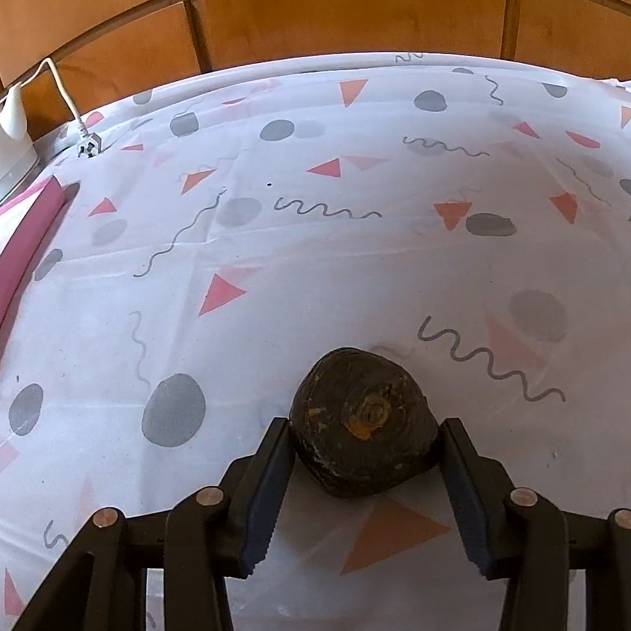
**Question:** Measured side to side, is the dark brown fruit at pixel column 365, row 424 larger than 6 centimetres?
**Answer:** no

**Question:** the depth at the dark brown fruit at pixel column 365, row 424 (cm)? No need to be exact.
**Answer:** 11

